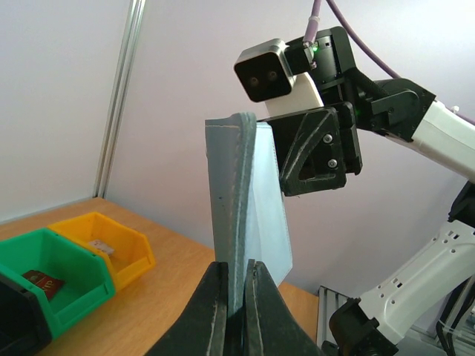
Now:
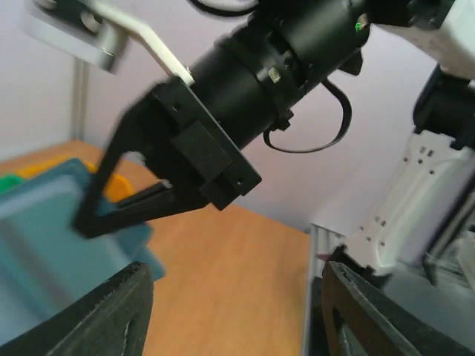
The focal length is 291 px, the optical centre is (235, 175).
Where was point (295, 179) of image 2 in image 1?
[302, 240]
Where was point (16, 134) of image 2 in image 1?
[48, 191]
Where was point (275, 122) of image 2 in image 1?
moved
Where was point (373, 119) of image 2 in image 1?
[374, 185]
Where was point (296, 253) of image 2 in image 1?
[305, 315]
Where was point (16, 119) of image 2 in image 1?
[50, 178]
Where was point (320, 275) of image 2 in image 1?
[329, 339]
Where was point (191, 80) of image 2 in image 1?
moved
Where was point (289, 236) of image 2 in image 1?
[298, 297]
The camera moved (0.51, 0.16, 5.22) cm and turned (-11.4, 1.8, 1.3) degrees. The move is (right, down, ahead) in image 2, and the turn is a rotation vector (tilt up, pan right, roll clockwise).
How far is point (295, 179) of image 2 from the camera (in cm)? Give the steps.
Match in image 1: (302, 240)
Lens distortion: small
Corrected for the turn = (302, 240) rotated by (11.4, -1.8, -1.3) degrees = (292, 179)
Parallax in x = 292 - 295 = -3 px, too small to triangulate
Depth ≈ 73.4 cm
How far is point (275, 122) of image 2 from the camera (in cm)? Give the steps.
Match in image 1: it moved, so can't triangulate
Depth ≈ 16.6 cm
